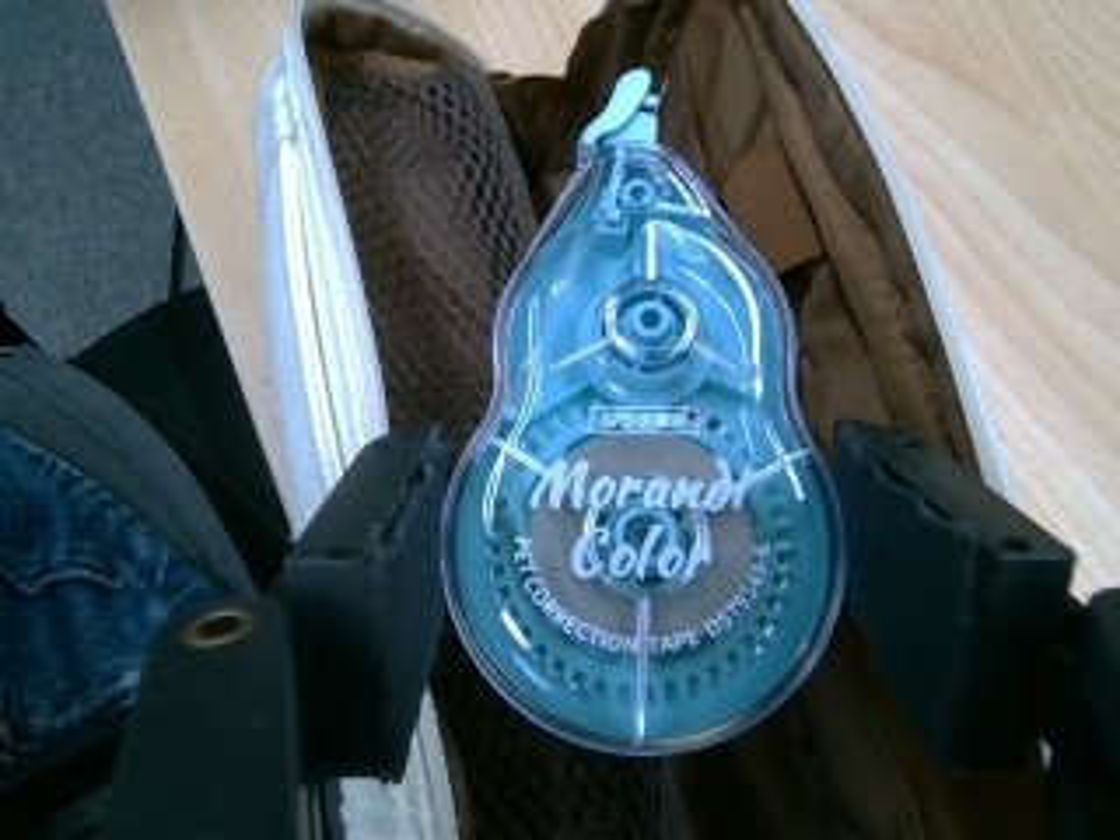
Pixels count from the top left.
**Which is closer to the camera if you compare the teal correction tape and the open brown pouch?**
The teal correction tape

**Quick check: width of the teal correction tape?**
3.9 centimeters

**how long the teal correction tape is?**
6.0 centimeters

